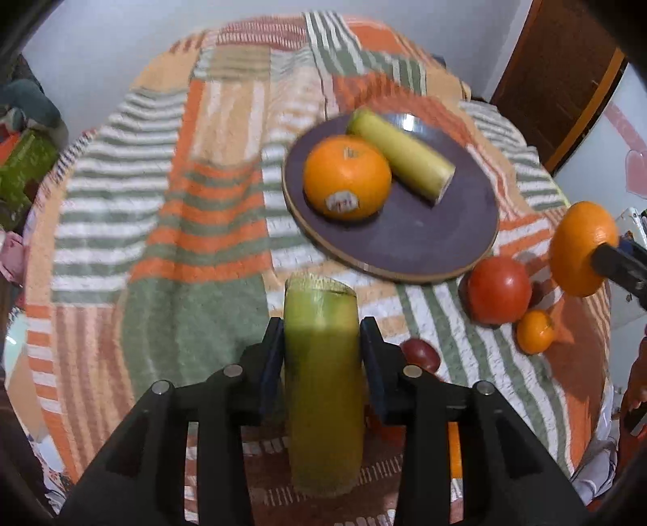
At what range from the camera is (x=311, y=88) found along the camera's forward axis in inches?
9.78

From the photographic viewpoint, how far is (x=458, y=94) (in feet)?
1.264

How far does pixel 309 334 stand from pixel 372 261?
7.5cm

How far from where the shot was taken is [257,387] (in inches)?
2.81

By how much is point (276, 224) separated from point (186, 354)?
10.8 centimetres

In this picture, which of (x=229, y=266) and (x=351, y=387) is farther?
(x=229, y=266)

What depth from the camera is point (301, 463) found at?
85 mm

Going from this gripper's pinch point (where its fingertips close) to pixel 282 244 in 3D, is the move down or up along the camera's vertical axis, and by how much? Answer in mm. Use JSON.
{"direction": "up", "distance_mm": 46}

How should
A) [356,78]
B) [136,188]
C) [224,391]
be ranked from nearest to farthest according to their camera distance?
[224,391] → [136,188] → [356,78]

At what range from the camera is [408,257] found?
0.166 m

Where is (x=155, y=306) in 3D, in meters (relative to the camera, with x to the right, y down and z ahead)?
(-0.108, 0.029, 0.129)

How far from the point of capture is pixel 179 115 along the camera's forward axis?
23.2 centimetres

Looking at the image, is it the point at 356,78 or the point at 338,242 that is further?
the point at 356,78

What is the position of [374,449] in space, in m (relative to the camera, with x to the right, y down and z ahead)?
(0.029, 0.109, 0.111)

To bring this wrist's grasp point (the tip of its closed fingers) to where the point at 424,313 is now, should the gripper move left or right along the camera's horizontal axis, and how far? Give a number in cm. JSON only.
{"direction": "right", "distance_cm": 6.6}

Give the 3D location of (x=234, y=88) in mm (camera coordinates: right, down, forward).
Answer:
(-127, -244, 272)

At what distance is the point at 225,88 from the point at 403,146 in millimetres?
267

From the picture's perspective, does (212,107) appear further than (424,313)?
Yes

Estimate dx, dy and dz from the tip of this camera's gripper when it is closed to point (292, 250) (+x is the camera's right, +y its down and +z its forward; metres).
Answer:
(-0.022, -0.042, 0.039)

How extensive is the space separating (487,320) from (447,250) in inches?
2.43

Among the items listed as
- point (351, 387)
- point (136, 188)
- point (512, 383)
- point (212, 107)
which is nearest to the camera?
point (351, 387)

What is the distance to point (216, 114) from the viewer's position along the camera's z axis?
0.786ft

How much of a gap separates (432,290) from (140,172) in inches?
11.32

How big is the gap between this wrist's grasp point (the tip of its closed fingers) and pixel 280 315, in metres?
0.034

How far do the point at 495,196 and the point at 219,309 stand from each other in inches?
9.86

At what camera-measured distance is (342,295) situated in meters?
0.109

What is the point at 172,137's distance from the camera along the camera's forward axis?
0.726 ft
